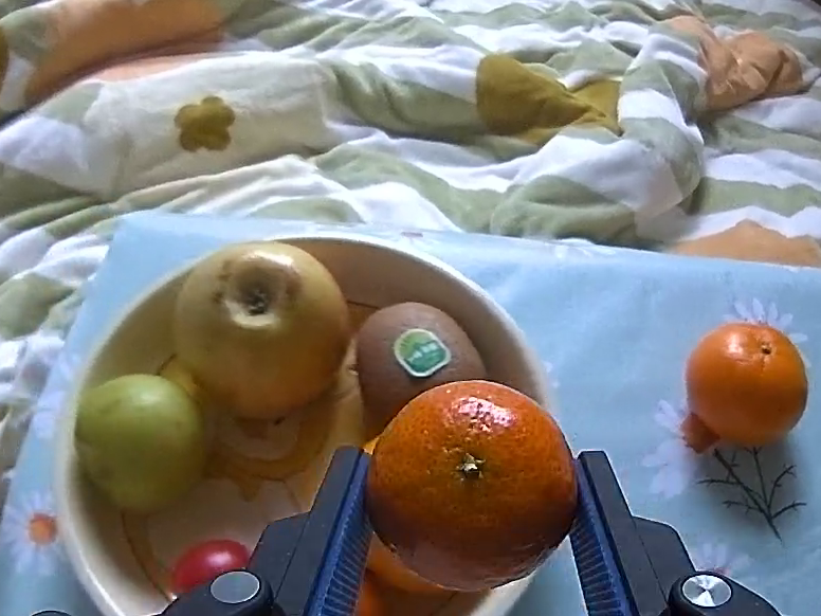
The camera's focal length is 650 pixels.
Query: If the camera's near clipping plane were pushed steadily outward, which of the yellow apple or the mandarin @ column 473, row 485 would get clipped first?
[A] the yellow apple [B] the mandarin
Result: [B] the mandarin
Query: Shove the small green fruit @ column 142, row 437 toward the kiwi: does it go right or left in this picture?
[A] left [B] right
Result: [B] right
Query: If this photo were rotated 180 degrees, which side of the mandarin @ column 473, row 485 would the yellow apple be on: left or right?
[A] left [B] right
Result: [B] right
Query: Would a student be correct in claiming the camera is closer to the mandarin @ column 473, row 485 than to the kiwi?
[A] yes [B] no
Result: [A] yes
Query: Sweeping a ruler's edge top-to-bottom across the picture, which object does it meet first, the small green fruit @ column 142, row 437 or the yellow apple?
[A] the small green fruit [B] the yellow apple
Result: [B] the yellow apple
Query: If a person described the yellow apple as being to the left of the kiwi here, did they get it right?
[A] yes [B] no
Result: [A] yes
